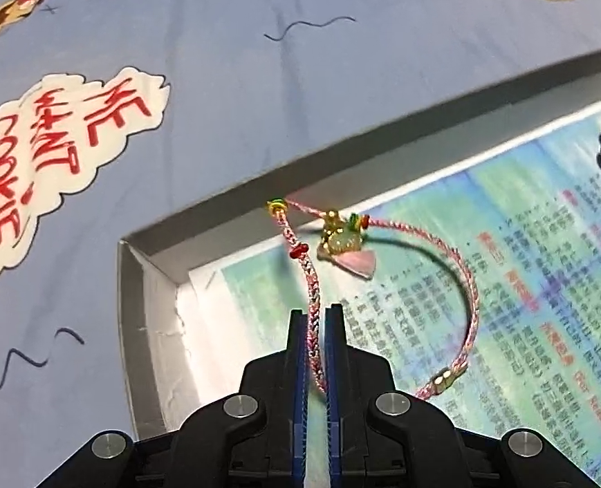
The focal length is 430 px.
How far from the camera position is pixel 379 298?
0.468 feet

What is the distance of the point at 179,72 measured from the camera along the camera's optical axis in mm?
230

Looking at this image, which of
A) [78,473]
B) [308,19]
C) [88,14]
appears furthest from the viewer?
[88,14]

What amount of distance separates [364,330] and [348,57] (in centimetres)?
15.3

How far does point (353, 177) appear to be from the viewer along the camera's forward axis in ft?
0.493

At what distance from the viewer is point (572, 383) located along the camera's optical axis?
11.5 cm

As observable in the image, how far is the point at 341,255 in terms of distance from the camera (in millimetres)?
151

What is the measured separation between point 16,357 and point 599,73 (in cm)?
29.4

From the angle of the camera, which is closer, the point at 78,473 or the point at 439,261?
the point at 78,473

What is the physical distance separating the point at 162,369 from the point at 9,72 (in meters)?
0.299

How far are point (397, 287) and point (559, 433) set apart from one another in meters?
0.076

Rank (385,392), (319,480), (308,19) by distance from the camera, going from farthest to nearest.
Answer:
(308,19) > (319,480) > (385,392)

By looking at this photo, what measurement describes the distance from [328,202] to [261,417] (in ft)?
0.305

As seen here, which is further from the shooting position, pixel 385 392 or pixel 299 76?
pixel 299 76

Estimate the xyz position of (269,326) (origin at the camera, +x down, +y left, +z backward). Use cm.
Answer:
(2.8, 1.1, -14.3)

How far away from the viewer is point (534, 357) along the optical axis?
123 millimetres

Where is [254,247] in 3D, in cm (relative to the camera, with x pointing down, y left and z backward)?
(0.1, 1.7, -15.7)

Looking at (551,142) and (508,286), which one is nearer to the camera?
(508,286)

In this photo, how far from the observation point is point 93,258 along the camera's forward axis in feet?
0.540

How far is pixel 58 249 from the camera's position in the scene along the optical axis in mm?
169

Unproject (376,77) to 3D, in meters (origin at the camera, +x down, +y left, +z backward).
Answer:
(-0.086, -0.039, -0.206)

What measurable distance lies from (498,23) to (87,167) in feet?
0.843

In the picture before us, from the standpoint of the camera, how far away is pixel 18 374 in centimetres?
14.0
